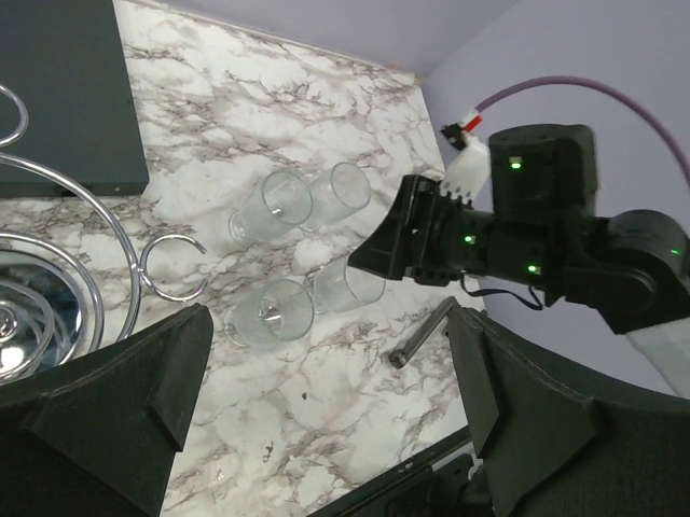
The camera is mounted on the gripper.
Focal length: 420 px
nearer item, the spot at x=40, y=136 vs the spot at x=250, y=38 = the spot at x=40, y=136
farther one between the spot at x=210, y=57 and the spot at x=181, y=350 = the spot at x=210, y=57
the spot at x=210, y=57 → the spot at x=250, y=38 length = 93 millimeters
the spot at x=40, y=136 to the spot at x=149, y=335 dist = 424 millimeters
viewer distance to the spot at x=149, y=335 = 111 millimeters
Distance (the spot at x=566, y=229, the spot at x=512, y=226) = 41 millimeters
the spot at x=566, y=229 z-depth = 303 millimeters
